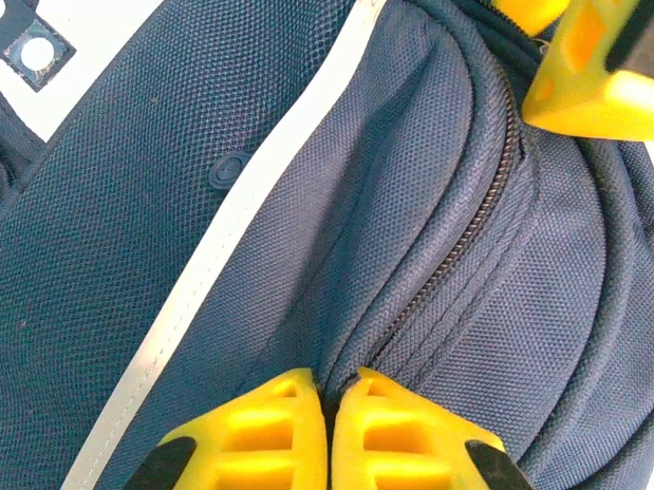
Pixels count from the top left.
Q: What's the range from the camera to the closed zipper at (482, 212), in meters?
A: 0.088 meters.
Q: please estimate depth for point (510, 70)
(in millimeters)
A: 110 millimeters.
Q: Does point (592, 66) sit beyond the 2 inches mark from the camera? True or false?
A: True.
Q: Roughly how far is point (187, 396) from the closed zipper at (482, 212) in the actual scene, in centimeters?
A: 8.4 centimeters.
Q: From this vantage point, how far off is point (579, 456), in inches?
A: 4.1 inches.
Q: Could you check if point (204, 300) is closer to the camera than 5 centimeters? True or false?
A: False.
